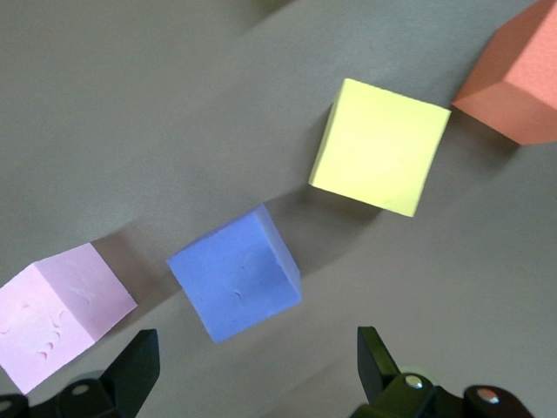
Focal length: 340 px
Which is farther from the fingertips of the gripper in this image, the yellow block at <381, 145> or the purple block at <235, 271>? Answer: yellow block
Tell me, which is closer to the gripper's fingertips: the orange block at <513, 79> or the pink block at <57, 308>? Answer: pink block
